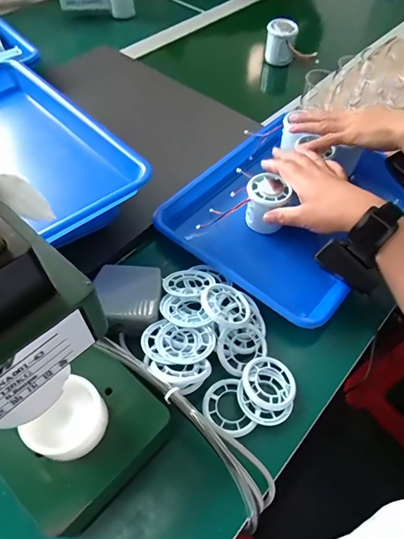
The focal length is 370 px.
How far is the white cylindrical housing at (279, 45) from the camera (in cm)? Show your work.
Opposite edges: (283, 18), (279, 67)
Real span ≈ 9.5 cm
Apparent span = √((283 - 279)² + (67 - 18)²) = 49 px
Depth = focal length · real span / apparent span = 370 · 9.5 / 49 = 71.7 cm
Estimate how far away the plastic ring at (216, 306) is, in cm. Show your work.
Opposite edges: (201, 306), (250, 306)
Real span ≈ 5.1 cm
Apparent span = 250 - 201 = 49 px
Depth = focal length · real span / apparent span = 370 · 5.1 / 49 = 38.5 cm
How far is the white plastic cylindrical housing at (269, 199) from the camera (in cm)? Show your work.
Opposite edges: (268, 172), (268, 234)
Real span ≈ 8.1 cm
Apparent span = 234 - 172 = 62 px
Depth = focal length · real span / apparent span = 370 · 8.1 / 62 = 48.3 cm
